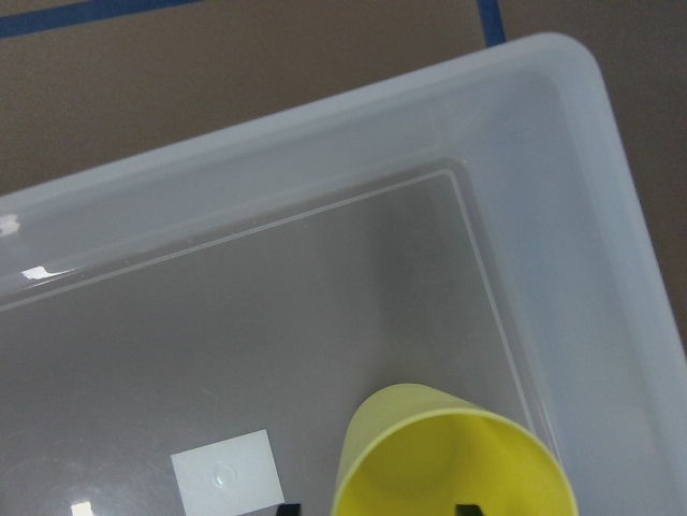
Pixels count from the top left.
Could you estimate how far the white label located at x=220, y=474 is from the camera? Roughly is fine. Answer: 232 mm
Tell me the distance between the camera and pixel x=478, y=225. Roughly is fine. Answer: 240 mm
How far is the yellow cup located at x=451, y=462 from me, looking through this camera? Roughly is fine. Answer: 228 mm
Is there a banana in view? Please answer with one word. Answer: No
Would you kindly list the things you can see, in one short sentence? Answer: I can see a yellow cup, a translucent bin, a white rectangular patch, and a brown surface with blue lines.
Estimate, in the real 3D scene, the distance from the yellow cup located at x=451, y=462 to pixel x=111, y=283. Roughly is fine. Answer: 176 mm
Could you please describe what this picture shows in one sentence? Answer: A translucent plastic bin sits on a brown surface marked with blue lines, with a yellow cup lying inside it near a white rectangular patch.
